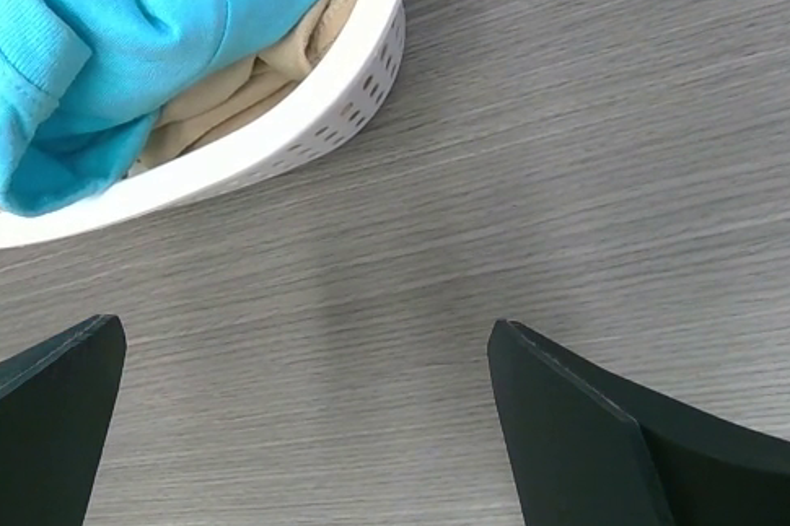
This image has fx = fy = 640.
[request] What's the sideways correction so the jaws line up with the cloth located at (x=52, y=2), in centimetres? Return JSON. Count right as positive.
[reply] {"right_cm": -6.2}
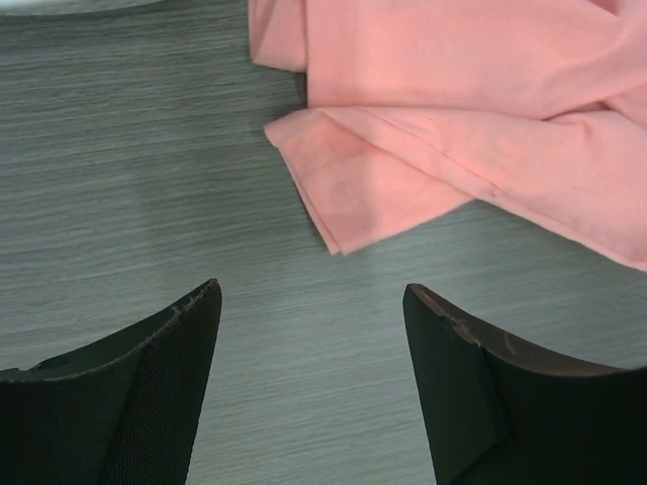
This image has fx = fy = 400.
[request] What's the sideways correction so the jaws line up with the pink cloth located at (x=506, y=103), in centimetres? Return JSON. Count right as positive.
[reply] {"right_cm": 11.4}
